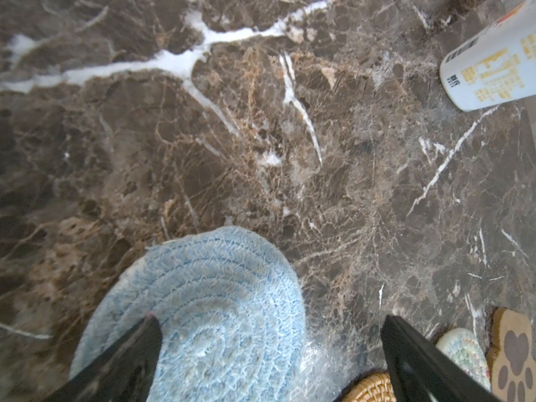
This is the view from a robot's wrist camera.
the brown paw-shaped coaster at column 513, row 364 vs the blue-grey crochet coaster at column 215, row 282 nearest fingers: The blue-grey crochet coaster.
